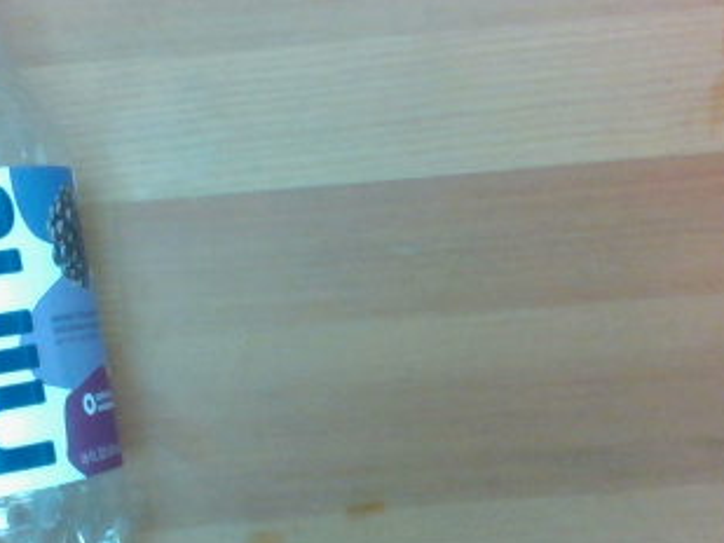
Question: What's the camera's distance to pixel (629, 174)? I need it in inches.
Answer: 17.0

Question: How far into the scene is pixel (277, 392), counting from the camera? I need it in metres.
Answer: 0.423

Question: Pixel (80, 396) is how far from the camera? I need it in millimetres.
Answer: 373

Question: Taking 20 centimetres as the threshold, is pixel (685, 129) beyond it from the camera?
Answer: yes

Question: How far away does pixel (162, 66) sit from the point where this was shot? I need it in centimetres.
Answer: 42.4

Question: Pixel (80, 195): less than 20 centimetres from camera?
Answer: no

